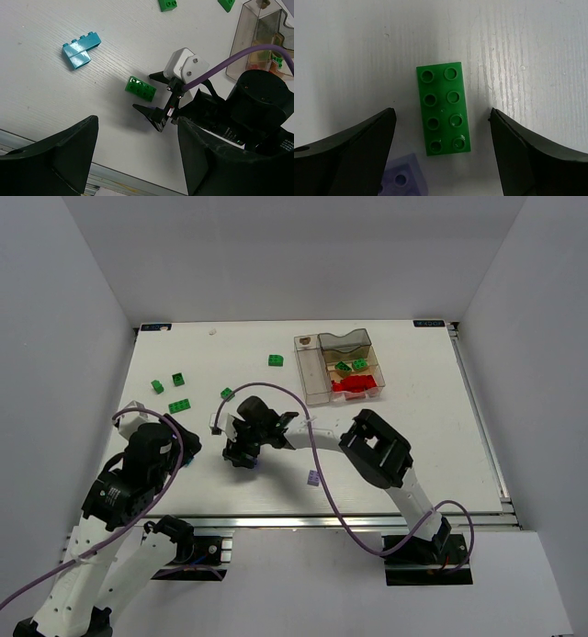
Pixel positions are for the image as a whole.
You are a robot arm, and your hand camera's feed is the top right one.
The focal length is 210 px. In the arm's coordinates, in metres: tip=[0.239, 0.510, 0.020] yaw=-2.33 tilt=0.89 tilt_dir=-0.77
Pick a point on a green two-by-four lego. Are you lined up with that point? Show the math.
Green two-by-four lego: at (443, 109)
Going straight down, the gripper lands at: (442, 113)
Offset right in the picture ≈ 0.001 m
Offset up in the picture ≈ 0.004 m
Picture right, in the arm's axes = (cos(yaw), sin(yaw)) = (cos(-2.33), sin(-2.33)) = (-0.688, -0.725)
Picture up, in the arm's axes = (-sin(yaw), cos(yaw)) = (0.725, -0.688)
Move = offset right × picture right + offset up × picture up = 0.001 × (-0.688, -0.725) + 0.004 × (0.725, -0.688) = (0.002, -0.003) m
New position = tip + move = (0.239, 0.510) + (0.002, -0.003) = (0.241, 0.507) m
Distance to move = √(0.002² + (-0.003)²) = 0.004 m
Lined up (within 0.02 m)? 0.004 < 0.02, so yes
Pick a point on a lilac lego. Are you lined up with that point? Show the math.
Lilac lego: at (399, 190)
Going straight down, the gripper lands at: (442, 113)
Offset right in the picture ≈ -0.027 m
Offset up in the picture ≈ -0.049 m
Picture right, in the arm's axes = (cos(yaw), sin(yaw)) = (cos(-2.33), sin(-2.33)) = (-0.688, -0.725)
Picture up, in the arm's axes = (-sin(yaw), cos(yaw)) = (0.725, -0.688)
Move = offset right × picture right + offset up × picture up = -0.027 × (-0.688, -0.725) + (-0.049) × (0.725, -0.688) = (-0.017, 0.053) m
New position = tip + move = (0.239, 0.510) + (-0.017, 0.053) = (0.222, 0.563) m
Distance to move = √((-0.017)² + 0.053²) = 0.056 m
Lined up (within 0.02 m)? 0.056 ≥ 0.02, so no
